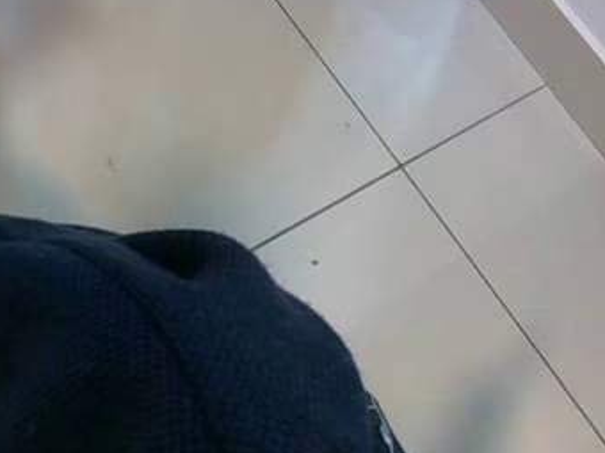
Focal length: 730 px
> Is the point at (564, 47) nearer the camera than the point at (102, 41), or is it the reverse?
The point at (102, 41)
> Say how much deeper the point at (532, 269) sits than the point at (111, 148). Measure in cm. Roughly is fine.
18 cm
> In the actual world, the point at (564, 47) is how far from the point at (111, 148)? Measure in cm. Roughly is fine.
74 cm
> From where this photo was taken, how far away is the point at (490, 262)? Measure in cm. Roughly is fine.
105 cm
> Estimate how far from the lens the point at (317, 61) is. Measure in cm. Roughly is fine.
109 cm
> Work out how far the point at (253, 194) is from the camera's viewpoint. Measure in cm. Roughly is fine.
95 cm
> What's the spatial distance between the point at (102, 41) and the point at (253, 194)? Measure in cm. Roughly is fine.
28 cm
